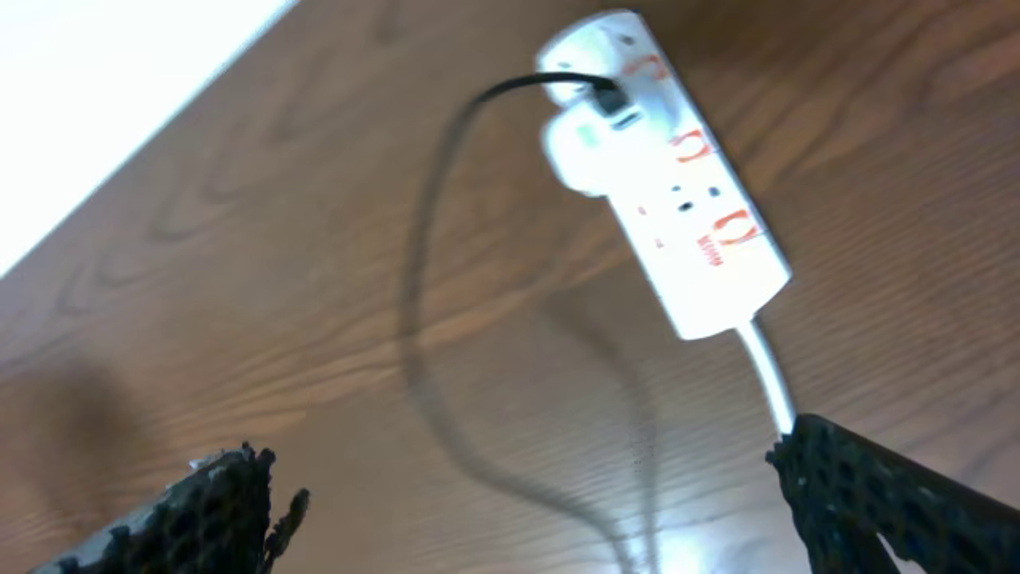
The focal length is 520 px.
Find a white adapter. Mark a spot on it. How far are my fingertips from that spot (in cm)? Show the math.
Where the fingertips would meet: pixel (503, 474), depth ≈ 9.5 cm
White adapter: pixel (635, 153), depth ≈ 27.9 cm
Forward = object depth - fingertip depth = 27.9 - 9.5 = 18.4 cm
Right of the fingertips ≈ 7.0 cm
Down from the fingertips ≈ -10.5 cm
Straight-line distance = √(forward² + right² + down²) = √(18.4² + 7.0² + (-10.5)²) = 22.3 cm
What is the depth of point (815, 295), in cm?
28.7
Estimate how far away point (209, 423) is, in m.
0.497
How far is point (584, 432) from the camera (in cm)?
34.0
